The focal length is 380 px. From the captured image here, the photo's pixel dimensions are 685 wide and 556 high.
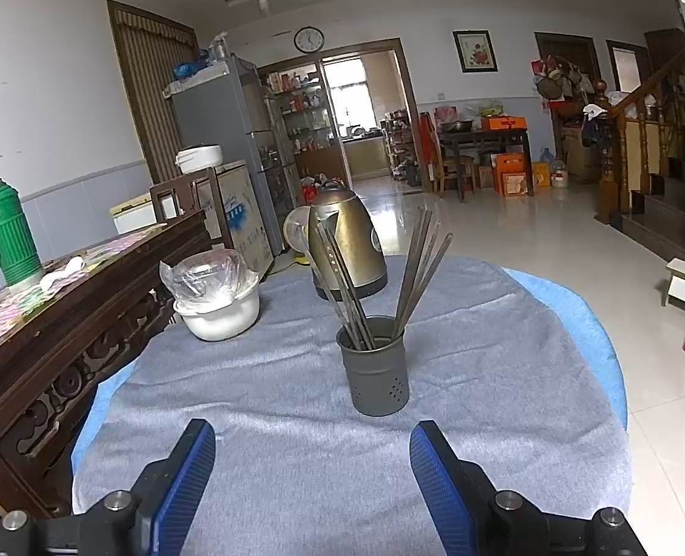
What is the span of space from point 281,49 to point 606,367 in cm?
489.3

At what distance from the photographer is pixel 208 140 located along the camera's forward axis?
289.8 centimetres

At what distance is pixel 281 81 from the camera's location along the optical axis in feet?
14.40

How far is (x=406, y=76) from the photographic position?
4.20 metres

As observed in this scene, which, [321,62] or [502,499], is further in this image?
[321,62]

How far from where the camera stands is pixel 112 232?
1.98m

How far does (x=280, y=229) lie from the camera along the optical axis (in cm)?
318.7

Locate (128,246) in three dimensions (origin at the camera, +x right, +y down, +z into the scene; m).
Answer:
(-0.526, -0.091, 0.836)

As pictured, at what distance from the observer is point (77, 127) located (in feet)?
5.66

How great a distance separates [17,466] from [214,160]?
7.682 feet

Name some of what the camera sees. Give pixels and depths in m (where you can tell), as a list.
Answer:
- brass kettle [349,245]
- dark grey utensil holder [378,368]: 0.410 m

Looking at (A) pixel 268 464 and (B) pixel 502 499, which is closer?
(B) pixel 502 499

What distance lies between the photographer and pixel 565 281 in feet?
6.23

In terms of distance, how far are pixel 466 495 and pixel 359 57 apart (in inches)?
201.06

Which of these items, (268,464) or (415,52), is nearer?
(268,464)

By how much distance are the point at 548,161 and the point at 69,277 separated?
5.01 m

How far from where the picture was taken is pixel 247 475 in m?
0.38

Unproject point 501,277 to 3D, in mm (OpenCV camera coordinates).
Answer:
(322, -7, 722)
